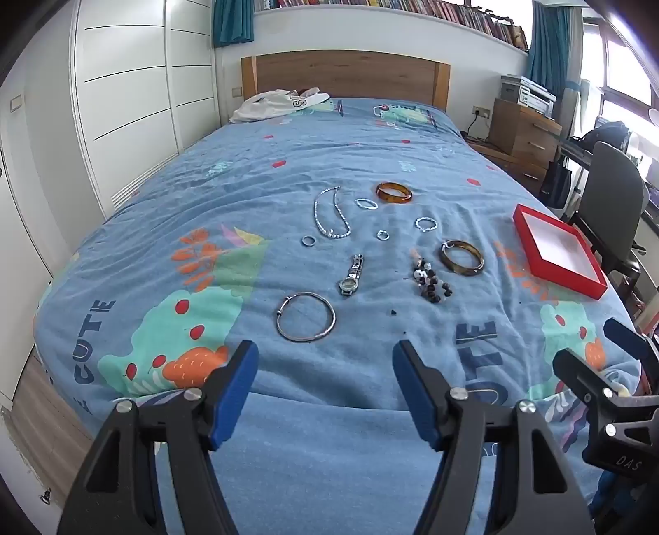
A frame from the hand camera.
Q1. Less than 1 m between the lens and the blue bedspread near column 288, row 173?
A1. yes

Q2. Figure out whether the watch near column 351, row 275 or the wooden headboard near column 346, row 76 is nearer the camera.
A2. watch

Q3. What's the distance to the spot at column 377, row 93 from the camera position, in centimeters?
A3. 147.6

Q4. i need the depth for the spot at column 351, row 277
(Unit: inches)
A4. 13.3

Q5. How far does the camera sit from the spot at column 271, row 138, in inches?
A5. 34.0

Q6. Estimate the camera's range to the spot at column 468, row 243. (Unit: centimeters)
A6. 36.6

